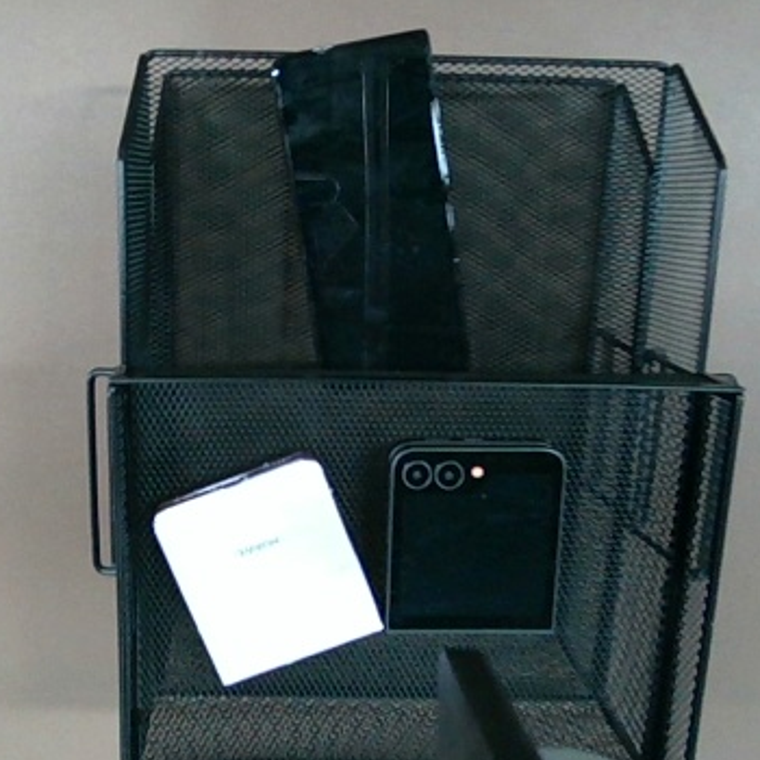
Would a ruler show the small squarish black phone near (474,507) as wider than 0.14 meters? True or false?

False.

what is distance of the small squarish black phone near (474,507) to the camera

345 millimeters.

